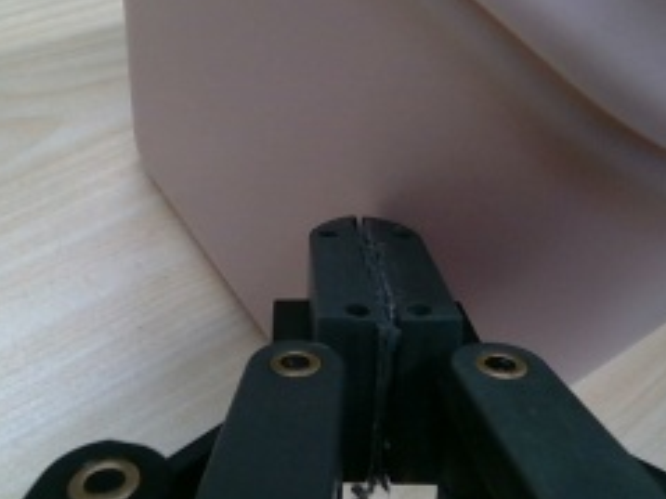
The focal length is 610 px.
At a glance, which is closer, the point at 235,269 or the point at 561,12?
the point at 561,12

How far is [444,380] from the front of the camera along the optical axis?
0.08 meters

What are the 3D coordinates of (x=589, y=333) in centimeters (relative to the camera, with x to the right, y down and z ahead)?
(3.7, 1.2, 9.0)

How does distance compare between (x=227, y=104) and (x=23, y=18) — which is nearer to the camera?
(x=227, y=104)

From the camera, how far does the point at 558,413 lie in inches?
2.60

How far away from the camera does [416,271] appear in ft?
0.29

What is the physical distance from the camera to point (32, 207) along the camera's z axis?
0.620 feet

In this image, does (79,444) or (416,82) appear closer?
(416,82)

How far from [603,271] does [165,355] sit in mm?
126

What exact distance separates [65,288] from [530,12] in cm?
15.5

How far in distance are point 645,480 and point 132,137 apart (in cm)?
19.7

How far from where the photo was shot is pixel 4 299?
0.556 feet

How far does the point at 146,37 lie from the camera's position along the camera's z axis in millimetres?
158

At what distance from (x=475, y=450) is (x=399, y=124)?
0.04 meters

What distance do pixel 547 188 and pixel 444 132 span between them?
0.62 inches

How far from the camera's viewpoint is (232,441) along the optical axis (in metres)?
0.06

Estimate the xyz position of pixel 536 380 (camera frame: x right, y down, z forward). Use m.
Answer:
(0.024, 0.015, 0.072)

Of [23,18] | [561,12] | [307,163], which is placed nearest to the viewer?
[561,12]

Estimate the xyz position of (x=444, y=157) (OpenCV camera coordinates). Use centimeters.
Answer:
(1.5, -1.3, 8.5)

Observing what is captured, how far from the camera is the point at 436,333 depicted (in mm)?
80

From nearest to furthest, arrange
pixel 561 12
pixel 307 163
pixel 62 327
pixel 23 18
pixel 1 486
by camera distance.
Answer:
pixel 561 12 < pixel 307 163 < pixel 1 486 < pixel 62 327 < pixel 23 18

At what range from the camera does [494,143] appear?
0.254 feet
